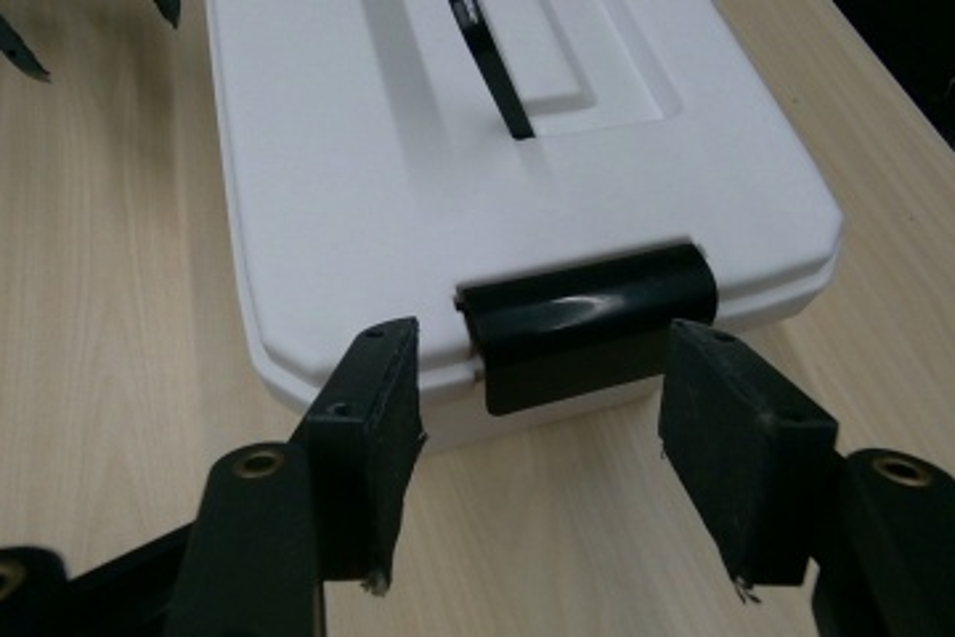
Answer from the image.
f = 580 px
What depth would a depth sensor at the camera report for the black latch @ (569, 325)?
6.0 inches

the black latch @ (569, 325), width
1.4 inches

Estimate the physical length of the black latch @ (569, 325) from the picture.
2.6 inches

